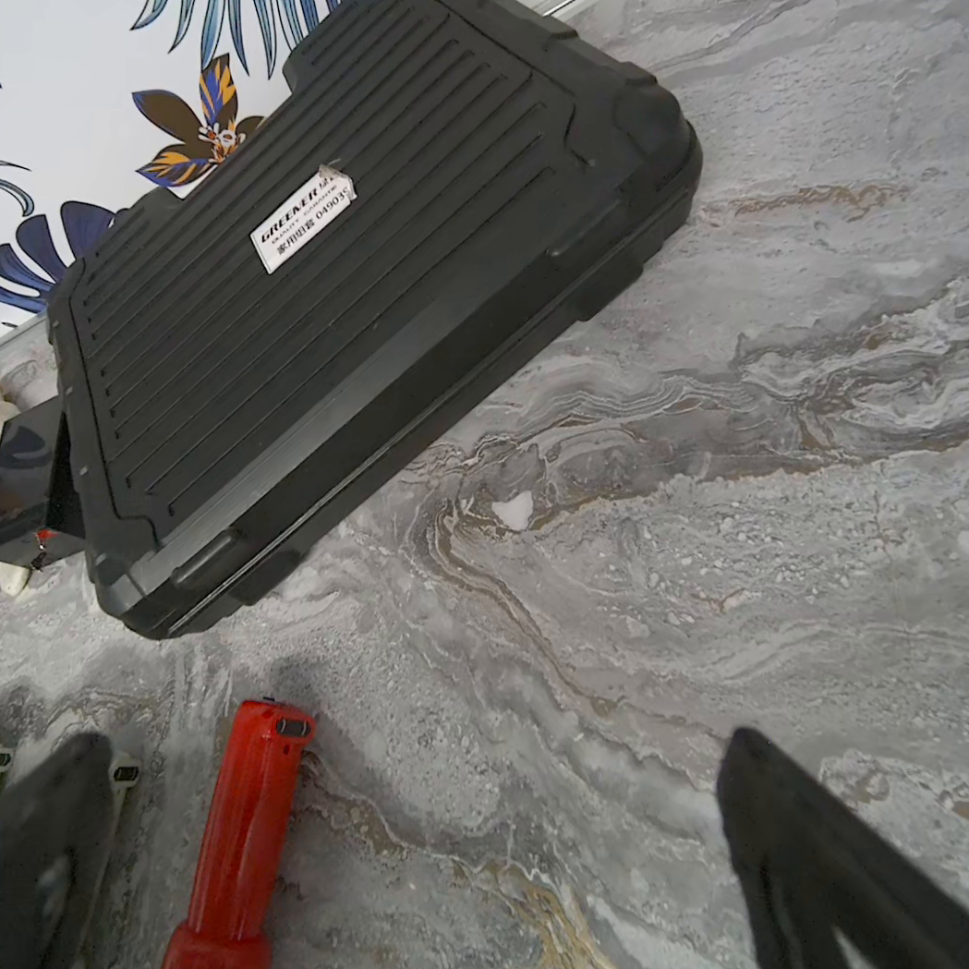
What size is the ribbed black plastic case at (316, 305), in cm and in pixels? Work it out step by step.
Real span: about 34.8 cm
Opposite edges: (85, 529), (587, 44)
Span in pixels = sqrt((587 - 85)^2 + (529 - 44)^2) = 698 px
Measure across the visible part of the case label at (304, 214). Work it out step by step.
Real span: about 6.6 cm
Opposite edges: (261, 257), (346, 174)
Span in pixels = sqrt((346 - 261)^2 + (257 - 174)^2) = 119 px
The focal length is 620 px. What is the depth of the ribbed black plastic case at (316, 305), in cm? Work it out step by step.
Depth = focal length * real span / span in pixels = 620 * 34.8 / 698 = 30.9 cm
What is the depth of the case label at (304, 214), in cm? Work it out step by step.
Depth = focal length * real span / span in pixels = 620 * 6.6 / 119 = 34.4 cm
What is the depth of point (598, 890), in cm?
23.9
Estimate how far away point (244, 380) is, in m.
0.325
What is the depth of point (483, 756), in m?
0.276
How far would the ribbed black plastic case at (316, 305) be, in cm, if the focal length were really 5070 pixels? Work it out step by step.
Depth = focal length * real span / span in pixels = 5070 * 34.8 / 698 = 252.8 cm
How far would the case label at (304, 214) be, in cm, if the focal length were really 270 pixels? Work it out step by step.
Depth = focal length * real span / span in pixels = 270 * 6.6 / 119 = 15.0 cm
